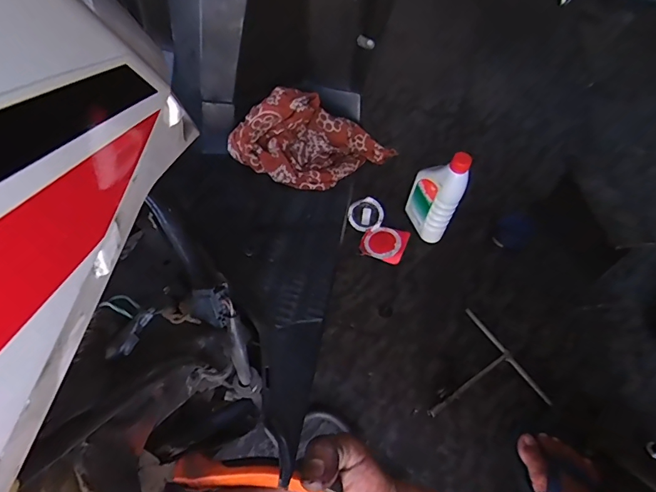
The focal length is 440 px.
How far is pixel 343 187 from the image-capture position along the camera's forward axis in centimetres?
52.9

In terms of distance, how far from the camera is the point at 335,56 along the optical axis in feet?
1.785

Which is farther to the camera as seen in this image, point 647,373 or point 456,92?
point 456,92

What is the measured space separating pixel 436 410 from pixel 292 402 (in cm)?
39.6

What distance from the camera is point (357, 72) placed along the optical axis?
553mm

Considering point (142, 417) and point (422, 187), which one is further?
point (422, 187)

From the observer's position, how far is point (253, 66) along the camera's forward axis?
1.945 feet

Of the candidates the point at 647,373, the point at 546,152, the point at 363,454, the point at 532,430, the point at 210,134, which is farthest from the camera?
the point at 546,152

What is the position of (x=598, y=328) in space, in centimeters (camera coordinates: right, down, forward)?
(45.7, 13.9, 74.0)

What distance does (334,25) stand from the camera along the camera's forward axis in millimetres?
511

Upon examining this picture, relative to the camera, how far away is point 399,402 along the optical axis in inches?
25.91

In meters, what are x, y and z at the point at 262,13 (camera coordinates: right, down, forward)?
(-0.080, -0.285, 0.537)

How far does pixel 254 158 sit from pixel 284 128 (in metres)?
0.048

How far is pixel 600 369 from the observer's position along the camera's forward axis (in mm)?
706

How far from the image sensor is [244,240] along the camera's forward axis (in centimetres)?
43.0

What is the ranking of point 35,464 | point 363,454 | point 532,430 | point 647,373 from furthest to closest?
point 647,373 > point 532,430 > point 363,454 > point 35,464

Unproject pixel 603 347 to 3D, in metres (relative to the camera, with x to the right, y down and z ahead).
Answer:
(0.456, 0.169, 0.727)

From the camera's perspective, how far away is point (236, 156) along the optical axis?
0.517m

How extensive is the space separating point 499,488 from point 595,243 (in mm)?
415

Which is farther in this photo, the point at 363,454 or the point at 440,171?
the point at 440,171

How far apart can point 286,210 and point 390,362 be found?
1.134 feet

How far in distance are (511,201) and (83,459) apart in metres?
0.876

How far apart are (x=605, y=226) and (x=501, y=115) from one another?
388 mm
